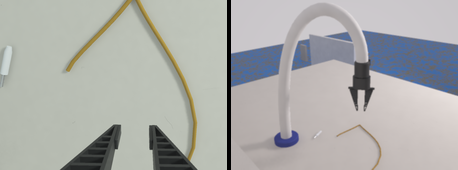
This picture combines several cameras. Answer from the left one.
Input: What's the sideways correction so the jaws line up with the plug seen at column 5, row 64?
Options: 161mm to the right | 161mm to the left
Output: 161mm to the left
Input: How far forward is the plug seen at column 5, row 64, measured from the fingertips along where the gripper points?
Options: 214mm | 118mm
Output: 118mm
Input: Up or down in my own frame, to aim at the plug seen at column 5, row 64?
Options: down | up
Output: up
